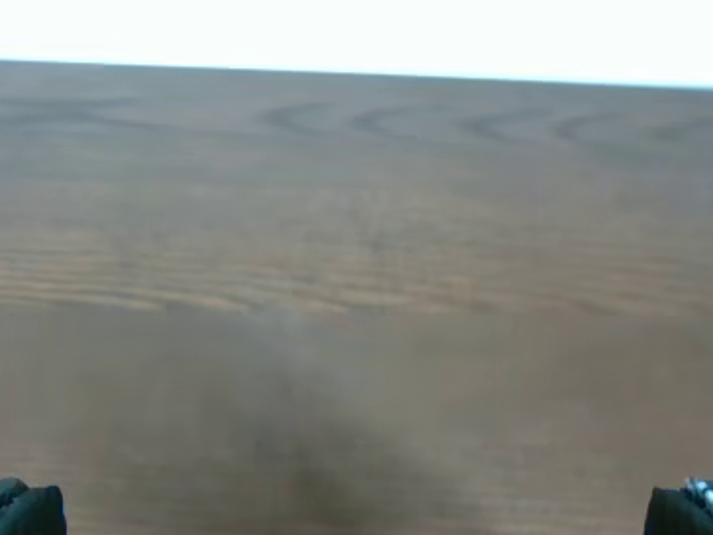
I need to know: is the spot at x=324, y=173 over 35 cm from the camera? Yes.
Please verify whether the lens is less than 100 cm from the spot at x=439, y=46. Yes.
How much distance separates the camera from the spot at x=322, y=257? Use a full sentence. Looking through the camera, the spot at x=322, y=257 is about 49.4 cm away.
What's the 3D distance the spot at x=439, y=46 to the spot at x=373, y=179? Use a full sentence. distance from the spot at x=439, y=46 to the spot at x=373, y=179 is roughly 21.4 cm
